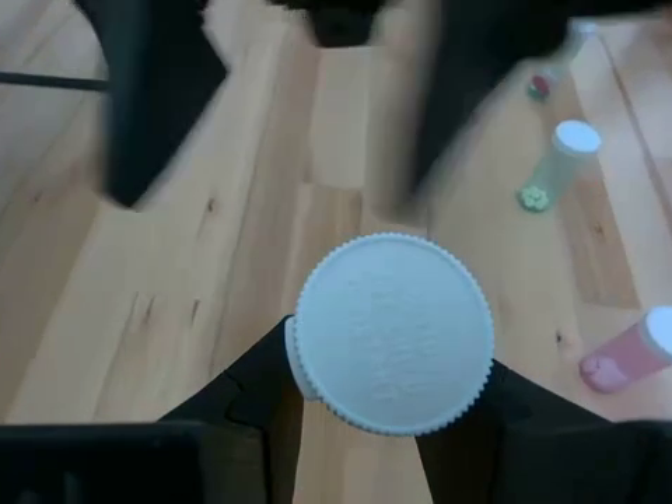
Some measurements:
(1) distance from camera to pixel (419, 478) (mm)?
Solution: around 226 millimeters
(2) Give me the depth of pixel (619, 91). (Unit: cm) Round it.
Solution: around 41 centimeters
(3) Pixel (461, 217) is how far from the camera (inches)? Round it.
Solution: around 12 inches
